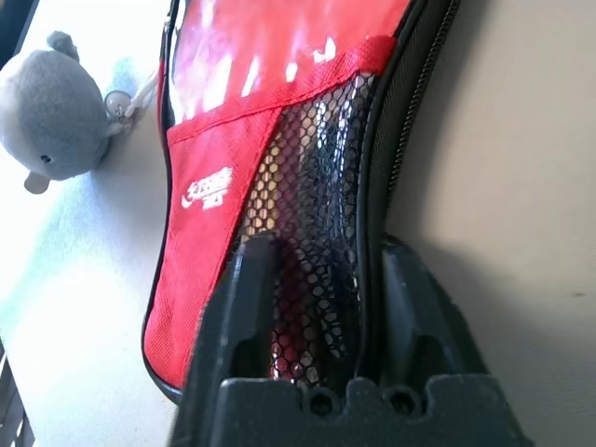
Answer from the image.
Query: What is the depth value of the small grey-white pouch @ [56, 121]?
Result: About 23.3 centimetres.
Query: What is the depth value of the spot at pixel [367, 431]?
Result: About 5.5 centimetres.
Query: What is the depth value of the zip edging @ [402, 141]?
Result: About 10.6 centimetres.
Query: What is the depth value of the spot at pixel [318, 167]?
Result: About 11.4 centimetres.
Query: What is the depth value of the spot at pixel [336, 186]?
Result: About 10.7 centimetres.
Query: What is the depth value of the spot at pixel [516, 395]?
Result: About 8.1 centimetres.
